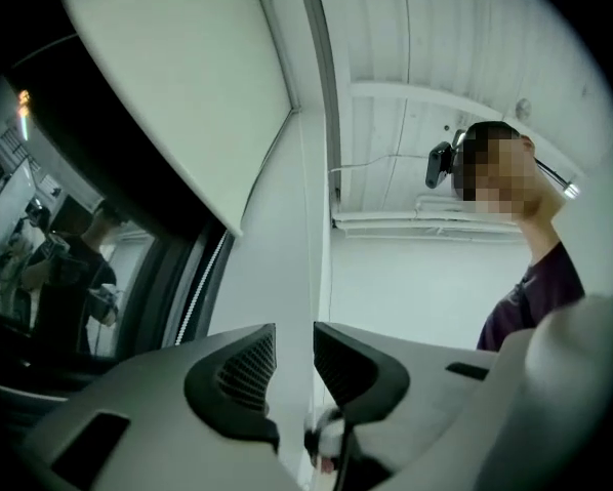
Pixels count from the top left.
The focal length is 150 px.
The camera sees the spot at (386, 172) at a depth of 1.56 metres.
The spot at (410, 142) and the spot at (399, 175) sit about 0.41 metres from each other.
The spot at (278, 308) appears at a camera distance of 0.28 metres.
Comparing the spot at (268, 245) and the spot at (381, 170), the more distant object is the spot at (381, 170).
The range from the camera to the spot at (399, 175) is 1.56 metres.
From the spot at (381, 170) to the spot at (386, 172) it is 0.07 metres.
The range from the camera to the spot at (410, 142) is 1.20 metres.
